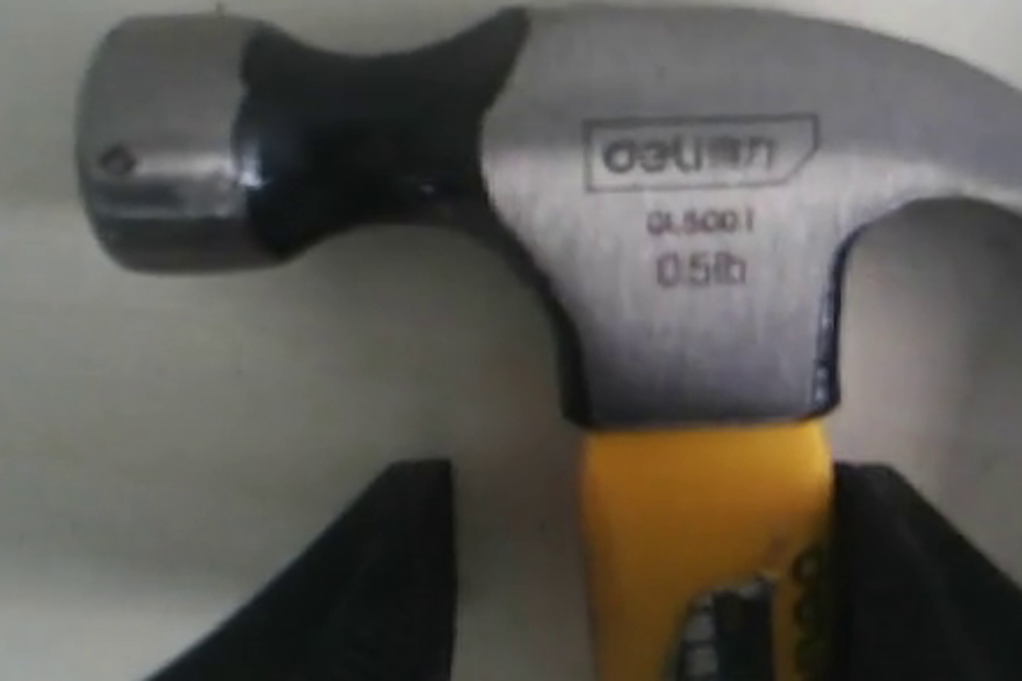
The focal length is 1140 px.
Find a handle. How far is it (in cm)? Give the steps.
Pixel: (704, 519)
Edges: (596, 637), (829, 635)
Apparent span = √((829 − 596)² + (637 − 635)²) = 233 px
Real span ≈ 2.3 cm
Distance = focal length × real span / apparent span = 1140 × 2.3 / 233 = 11.3 cm
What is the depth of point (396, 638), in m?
0.10
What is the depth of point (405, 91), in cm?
10.0
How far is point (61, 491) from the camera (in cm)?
12.5
